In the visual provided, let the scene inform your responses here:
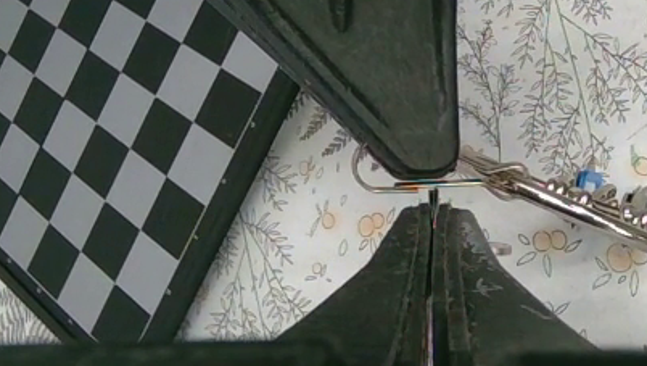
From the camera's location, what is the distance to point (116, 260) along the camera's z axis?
0.44 metres

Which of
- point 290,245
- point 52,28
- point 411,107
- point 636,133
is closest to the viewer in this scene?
point 411,107

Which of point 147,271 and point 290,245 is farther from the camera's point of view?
point 147,271

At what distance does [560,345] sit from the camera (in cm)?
7.3

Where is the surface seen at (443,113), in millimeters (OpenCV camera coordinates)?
(25, -14, 138)

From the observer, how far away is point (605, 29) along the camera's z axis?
0.31 meters

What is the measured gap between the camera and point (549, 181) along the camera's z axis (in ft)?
1.02

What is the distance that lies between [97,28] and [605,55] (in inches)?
12.71

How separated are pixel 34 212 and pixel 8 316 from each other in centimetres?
8.6

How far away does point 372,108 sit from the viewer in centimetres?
13.6

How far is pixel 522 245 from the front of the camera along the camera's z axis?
32.3 cm

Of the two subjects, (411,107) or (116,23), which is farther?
(116,23)

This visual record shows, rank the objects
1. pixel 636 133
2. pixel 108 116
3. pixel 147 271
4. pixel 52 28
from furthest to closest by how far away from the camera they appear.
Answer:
pixel 52 28 > pixel 108 116 > pixel 147 271 > pixel 636 133

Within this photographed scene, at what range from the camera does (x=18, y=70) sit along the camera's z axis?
1.672 ft

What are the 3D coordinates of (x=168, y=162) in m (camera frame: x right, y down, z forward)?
(-0.087, -0.013, 0.426)

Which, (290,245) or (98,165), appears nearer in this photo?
(290,245)

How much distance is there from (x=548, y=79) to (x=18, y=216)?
1.163ft

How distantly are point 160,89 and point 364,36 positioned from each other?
0.32 meters

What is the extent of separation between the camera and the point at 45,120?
1.604 feet

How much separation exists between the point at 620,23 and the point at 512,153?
81 millimetres

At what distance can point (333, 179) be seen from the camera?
0.39m

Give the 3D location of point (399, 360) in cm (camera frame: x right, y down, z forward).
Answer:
(0.8, 1.8, 7.2)

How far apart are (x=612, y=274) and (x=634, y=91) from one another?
0.09 metres
